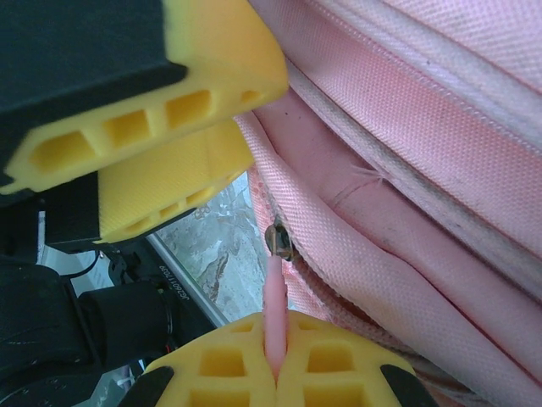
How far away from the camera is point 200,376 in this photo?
0.06 metres

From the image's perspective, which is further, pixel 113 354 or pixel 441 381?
pixel 113 354

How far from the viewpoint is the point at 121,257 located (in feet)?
1.10

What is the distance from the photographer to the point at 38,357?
0.657ft

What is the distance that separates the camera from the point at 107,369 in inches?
9.40

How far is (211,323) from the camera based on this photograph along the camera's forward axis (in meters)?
0.26

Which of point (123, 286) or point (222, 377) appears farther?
point (123, 286)

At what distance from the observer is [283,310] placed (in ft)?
0.24

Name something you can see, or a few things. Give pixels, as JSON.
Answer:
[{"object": "dull brown slider", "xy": [279, 240]}]

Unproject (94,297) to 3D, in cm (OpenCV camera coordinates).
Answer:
(-13.8, 7.3, 25.5)

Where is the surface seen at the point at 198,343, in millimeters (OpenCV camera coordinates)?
(-16, 31, 73)

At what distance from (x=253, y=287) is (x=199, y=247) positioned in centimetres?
6.5

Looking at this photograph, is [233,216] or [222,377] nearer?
[222,377]

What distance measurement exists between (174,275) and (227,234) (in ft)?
0.27

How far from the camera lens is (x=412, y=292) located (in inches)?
3.04

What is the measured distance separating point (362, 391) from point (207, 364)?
3.3 centimetres

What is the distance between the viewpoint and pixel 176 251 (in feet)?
0.95

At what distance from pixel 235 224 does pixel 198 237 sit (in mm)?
46
